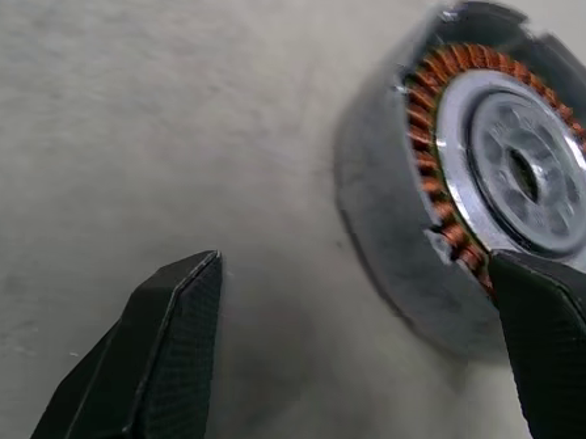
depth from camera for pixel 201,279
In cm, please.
Pixel 201,279 sits about 8 centimeters away.
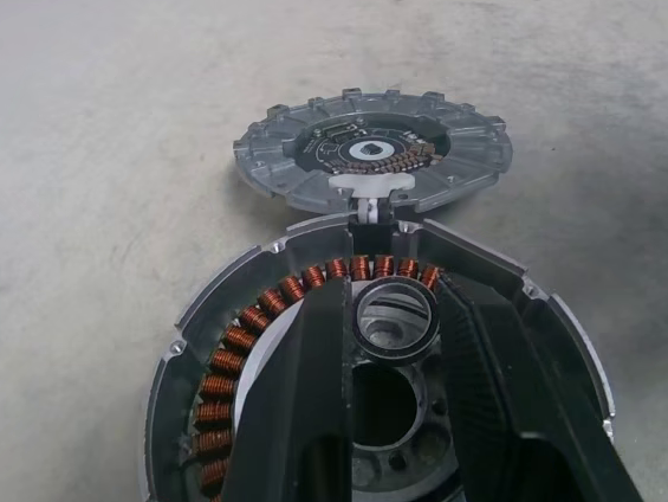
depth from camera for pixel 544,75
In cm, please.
Pixel 544,75 sits about 21 centimeters away.
